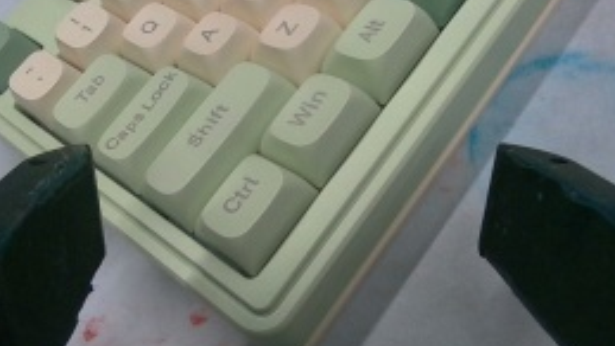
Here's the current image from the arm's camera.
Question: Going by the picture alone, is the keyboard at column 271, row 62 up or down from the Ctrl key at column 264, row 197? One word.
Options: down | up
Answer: up

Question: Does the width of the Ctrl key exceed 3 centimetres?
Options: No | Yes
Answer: No

